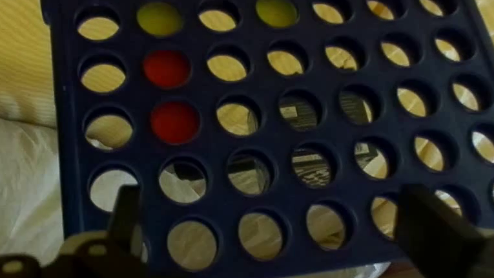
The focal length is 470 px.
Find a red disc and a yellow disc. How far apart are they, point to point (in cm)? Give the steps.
Red disc: pixel (174, 117), depth ≈ 24.4 cm
Yellow disc: pixel (277, 12), depth ≈ 27.0 cm
Offset in the image plane ≈ 8.4 cm
Depth offset = 27.0 - 24.4 = 2.6 cm
Total distance = √(offset in the image plane² + depth offset²) = √(8.4² + 2.6²) = 8.8 cm
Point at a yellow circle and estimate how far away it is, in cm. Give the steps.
Position in the image: (159, 19)
Opposite edges: (137, 19), (182, 19)
Size in pixels = 182 - 137 = 45 px
Actual size ≈ 2.5 cm
Distance = focal length × actual size / size in pixels = 470 × 2.5 / 45 = 26.1 cm
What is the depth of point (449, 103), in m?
0.257
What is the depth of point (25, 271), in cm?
10.5
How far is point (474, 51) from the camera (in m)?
0.270
